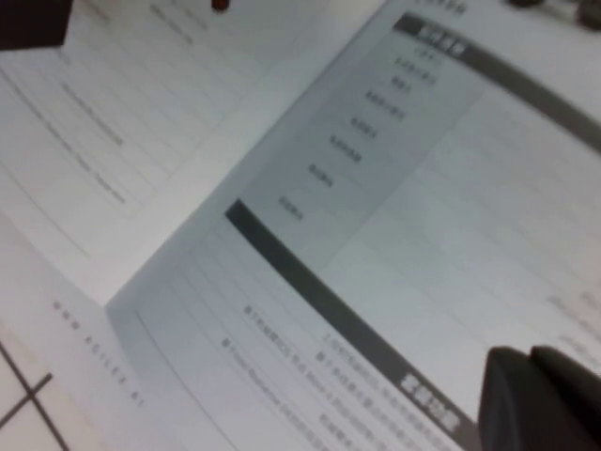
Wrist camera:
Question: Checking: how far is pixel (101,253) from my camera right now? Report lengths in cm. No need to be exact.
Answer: 23 cm

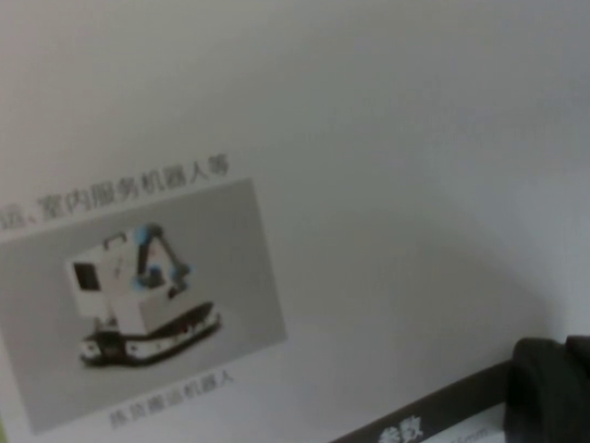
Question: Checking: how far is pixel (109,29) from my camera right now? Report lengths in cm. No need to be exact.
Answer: 9 cm

